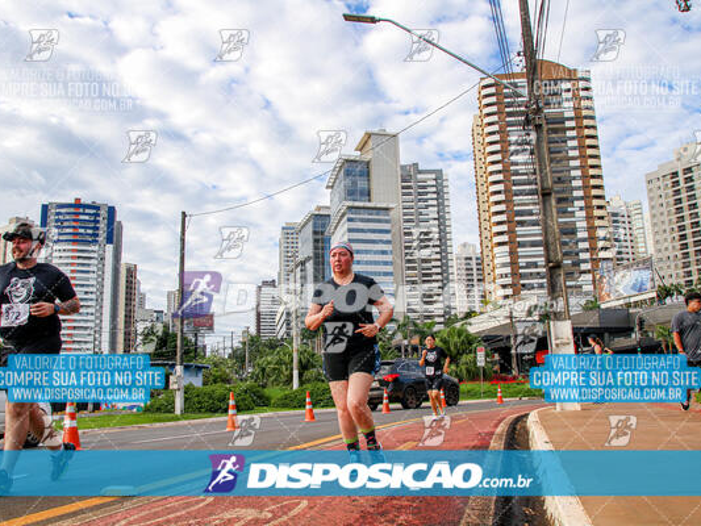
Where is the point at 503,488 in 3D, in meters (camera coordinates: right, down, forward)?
(1.05, 1.56, 3.69)

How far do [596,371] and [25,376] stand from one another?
1031cm

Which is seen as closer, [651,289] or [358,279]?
[358,279]

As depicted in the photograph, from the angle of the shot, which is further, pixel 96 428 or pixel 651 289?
pixel 651 289

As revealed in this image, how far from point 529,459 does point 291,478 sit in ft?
8.67

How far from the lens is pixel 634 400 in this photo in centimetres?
1097

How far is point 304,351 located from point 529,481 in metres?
42.1

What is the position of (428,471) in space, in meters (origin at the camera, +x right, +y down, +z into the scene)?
(0.57, 1.54, 3.94)

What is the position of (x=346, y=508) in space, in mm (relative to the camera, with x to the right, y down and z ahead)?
(-23, 1403, 3041)

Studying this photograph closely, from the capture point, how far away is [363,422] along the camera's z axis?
3.65 meters

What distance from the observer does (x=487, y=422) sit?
9.26m

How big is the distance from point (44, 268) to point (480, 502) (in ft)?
11.7

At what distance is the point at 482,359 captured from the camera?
2271 cm

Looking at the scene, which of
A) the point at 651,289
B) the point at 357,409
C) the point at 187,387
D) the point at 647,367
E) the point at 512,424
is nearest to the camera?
the point at 357,409

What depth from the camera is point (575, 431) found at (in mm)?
5871

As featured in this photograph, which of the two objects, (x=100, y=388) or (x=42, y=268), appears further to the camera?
(x=100, y=388)

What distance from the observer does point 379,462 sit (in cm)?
376

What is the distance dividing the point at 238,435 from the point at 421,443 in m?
4.30

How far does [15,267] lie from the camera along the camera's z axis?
160 inches

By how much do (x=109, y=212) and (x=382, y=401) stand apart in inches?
795

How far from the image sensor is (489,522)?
275 centimetres

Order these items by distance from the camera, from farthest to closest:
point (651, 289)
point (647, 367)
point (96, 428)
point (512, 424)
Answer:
1. point (651, 289)
2. point (96, 428)
3. point (647, 367)
4. point (512, 424)

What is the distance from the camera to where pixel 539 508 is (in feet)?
10.9
